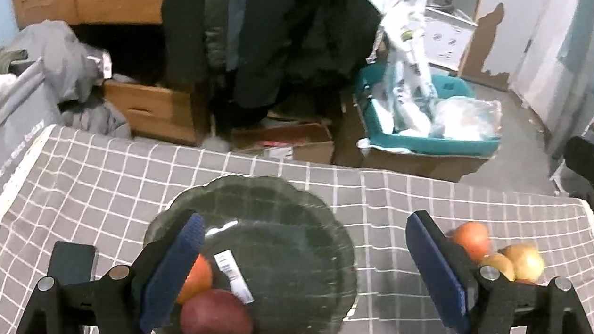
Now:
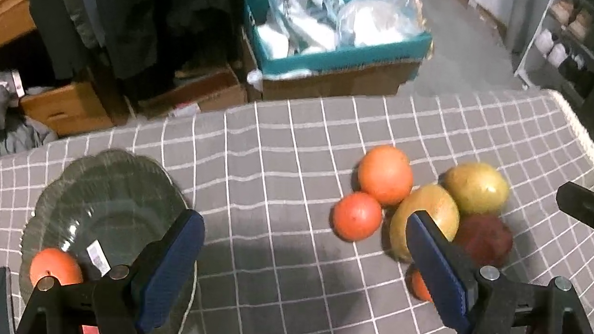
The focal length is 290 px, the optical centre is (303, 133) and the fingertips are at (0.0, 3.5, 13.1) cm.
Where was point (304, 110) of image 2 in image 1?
[418, 184]
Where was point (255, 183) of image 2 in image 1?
[385, 231]
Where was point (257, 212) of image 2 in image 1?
[386, 253]
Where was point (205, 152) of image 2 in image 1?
[344, 199]
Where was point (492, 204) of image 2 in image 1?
[531, 275]
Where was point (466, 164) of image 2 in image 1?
[518, 245]
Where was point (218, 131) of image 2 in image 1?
[356, 185]
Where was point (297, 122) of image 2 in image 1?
[413, 193]
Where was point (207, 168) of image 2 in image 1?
[346, 212]
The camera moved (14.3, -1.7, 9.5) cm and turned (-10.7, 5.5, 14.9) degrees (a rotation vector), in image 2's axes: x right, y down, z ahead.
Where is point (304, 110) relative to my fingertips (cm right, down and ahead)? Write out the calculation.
Same point in image 1: (418, 184)
Lens distortion: too large to triangulate
Depth ≈ 35.4 cm
Right of the camera = (x − centre x) × depth / focal length = (304 − 303) × 35.4 / 290 = 0.1 cm
Down from the camera = (y − centre y) × depth / focal length = (110 − 133) × 35.4 / 290 = -2.8 cm
Offset = (right, down, depth) − fingertips = (0.1, -2.8, 35.4) − (0.0, 3.5, 13.1) = (0.1, -6.3, 22.3) cm
Is that point where the fingertips would close? no
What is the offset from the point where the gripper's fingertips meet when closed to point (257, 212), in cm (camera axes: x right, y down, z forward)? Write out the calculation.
Same point in image 1: (386, 253)
Lens distortion: too large to triangulate
Depth ≈ 26.9 cm
Right of the camera ≈ -4.5 cm
Down from the camera ≈ 7.6 cm
Offset = (right, down, depth) − fingertips = (-4.5, 7.6, 26.9) − (0.0, 3.5, 13.1) = (-4.5, 4.1, 13.8) cm
Is that point where the fingertips would close? no
